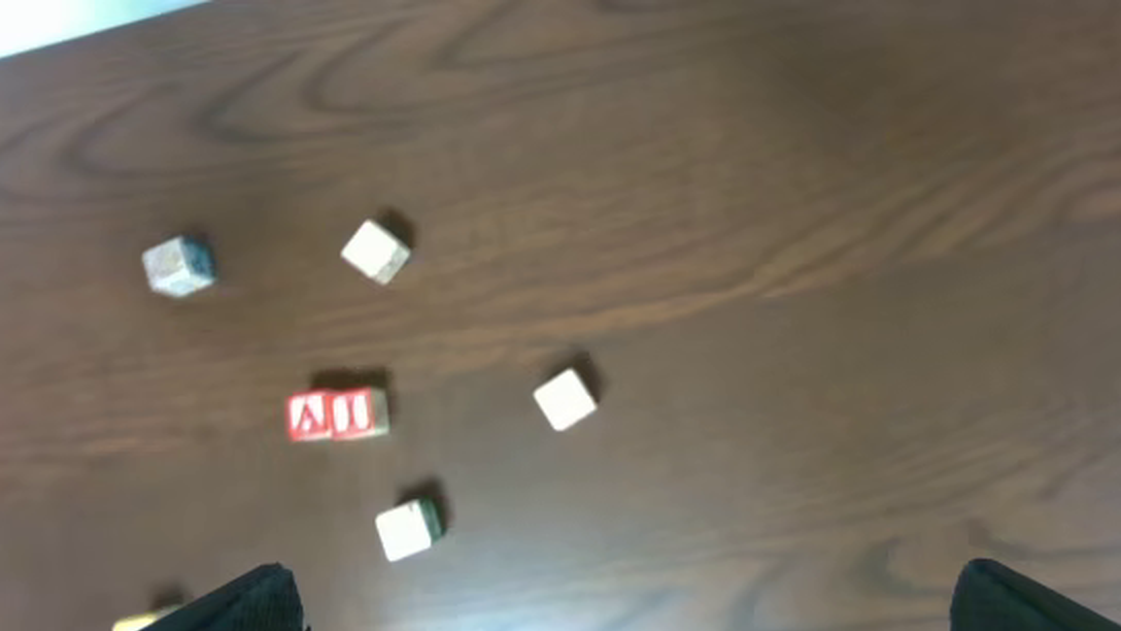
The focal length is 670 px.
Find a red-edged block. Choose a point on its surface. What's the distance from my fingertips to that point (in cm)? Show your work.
Where the fingertips would meet: pixel (614, 614), depth ≈ 9.5 cm
Red-edged block: pixel (359, 409), depth ≈ 46.0 cm
Ahead = object depth − fingertip depth = 46.0 − 9.5 = 36.5 cm
Right of the fingertips ≈ -17.6 cm
Down from the fingertips ≈ -0.7 cm
Total distance = √(ahead² + right² + down²) = √(36.5² + (-17.6)² + (-0.7)²) = 40.5 cm
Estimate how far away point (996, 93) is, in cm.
48.2
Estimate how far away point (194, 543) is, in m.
0.49
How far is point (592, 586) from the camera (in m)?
0.47
